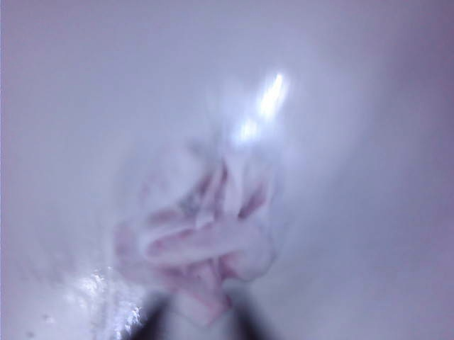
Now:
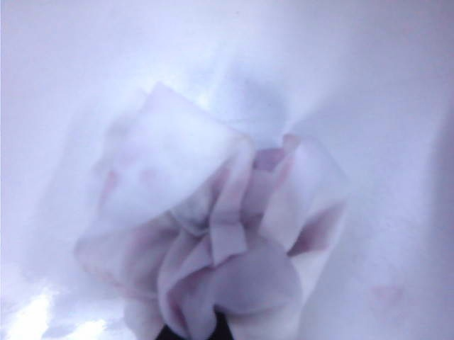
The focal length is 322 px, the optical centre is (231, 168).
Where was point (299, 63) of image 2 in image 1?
out of view
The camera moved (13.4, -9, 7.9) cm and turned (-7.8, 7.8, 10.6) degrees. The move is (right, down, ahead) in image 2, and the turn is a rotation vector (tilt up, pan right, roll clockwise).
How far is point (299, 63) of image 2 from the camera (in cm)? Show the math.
Match in image 1: out of view, so can't triangulate
Depth by eye ≈ 10.4 cm
